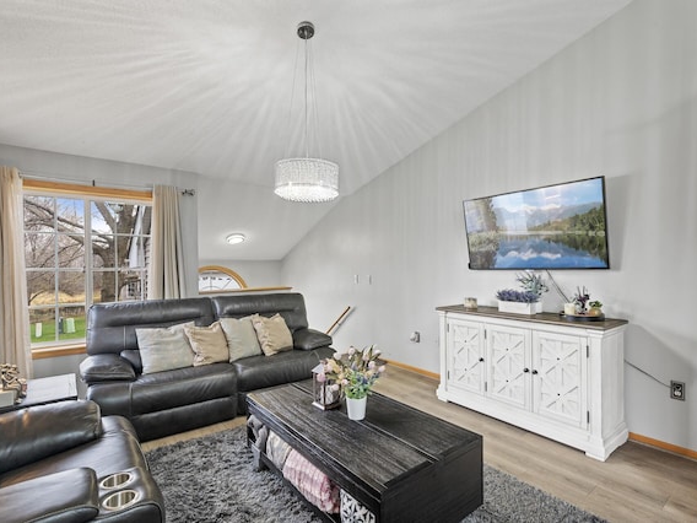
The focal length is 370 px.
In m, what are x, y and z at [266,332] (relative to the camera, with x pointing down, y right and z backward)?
(0.72, -0.82, -3.81)

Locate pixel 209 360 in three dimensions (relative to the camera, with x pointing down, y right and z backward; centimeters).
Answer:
(90, -126, -342)

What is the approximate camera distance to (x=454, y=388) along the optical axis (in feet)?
11.6

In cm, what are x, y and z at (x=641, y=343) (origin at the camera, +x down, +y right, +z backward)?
(61, 218, -270)

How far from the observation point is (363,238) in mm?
5402

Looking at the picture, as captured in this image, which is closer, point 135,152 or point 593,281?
point 593,281

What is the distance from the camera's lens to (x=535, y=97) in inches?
132

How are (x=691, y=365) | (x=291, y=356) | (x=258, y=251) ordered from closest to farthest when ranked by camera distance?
(x=691, y=365), (x=291, y=356), (x=258, y=251)

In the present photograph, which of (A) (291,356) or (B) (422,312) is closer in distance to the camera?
(A) (291,356)

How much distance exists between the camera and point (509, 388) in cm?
307

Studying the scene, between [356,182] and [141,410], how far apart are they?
12.2 feet

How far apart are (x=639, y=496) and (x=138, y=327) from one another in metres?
3.95

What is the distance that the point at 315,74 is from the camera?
3.19 meters

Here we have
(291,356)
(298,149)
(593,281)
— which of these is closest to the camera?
(593,281)

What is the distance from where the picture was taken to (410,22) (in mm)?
2700

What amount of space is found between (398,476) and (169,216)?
3913 mm

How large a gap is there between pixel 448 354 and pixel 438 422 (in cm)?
165

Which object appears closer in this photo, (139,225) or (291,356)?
(291,356)

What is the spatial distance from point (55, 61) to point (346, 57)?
2055 mm

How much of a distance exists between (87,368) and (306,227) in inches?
160

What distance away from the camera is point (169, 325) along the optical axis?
3642 mm

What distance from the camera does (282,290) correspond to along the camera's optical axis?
6.35 metres

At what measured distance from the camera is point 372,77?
3298mm
